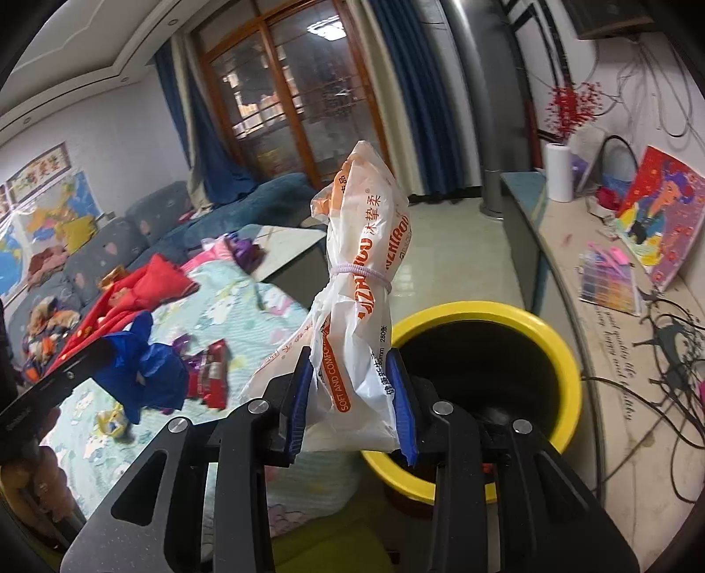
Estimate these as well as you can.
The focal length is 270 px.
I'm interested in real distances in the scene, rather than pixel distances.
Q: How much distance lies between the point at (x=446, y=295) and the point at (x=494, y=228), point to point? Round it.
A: 71 centimetres
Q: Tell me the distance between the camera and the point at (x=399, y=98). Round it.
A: 154 centimetres
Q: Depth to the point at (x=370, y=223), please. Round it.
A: 14 centimetres
